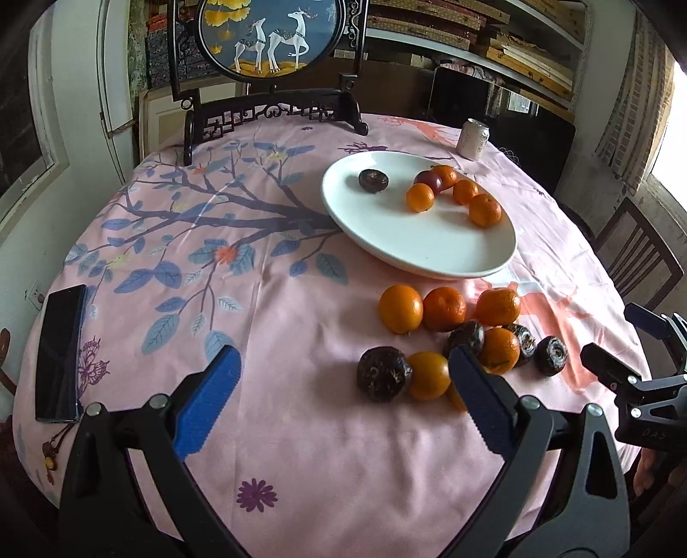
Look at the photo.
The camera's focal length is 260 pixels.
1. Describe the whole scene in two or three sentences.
A table covered with a pink cloth printed with branches and leaves holds a white plate with some small orange and dark fruits on it, and more of these fruits sit on the cloth in front of the plate. A phone lies on the left, a can stands near the back right, and an ornate black stand holding a round picture of two white animals is at the back. Black gripper jaws with blue pads reach in from the bottom.
2. Checking: how far is the white plate at pixel column 430, row 253 from my camera right now?
0.277 m
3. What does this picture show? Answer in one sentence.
It shows a gripper over a pink-covered table with orange and dark round fruits, some on a white plate and some on the cloth.
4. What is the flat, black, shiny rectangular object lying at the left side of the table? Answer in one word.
Phone
